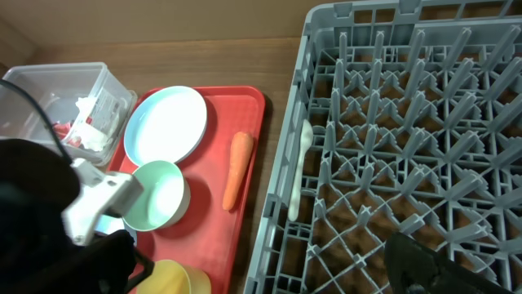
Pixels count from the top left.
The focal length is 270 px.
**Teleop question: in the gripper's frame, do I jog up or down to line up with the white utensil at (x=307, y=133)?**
down

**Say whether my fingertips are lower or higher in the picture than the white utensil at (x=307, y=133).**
lower

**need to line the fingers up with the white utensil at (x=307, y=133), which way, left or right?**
right

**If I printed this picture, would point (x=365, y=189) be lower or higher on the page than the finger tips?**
higher

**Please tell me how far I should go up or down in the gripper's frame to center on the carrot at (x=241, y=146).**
down by 4.3 in

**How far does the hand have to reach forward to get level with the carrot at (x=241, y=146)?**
12.7 in

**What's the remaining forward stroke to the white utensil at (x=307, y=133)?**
12.0 in

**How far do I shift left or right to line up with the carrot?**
left by 1.1 in

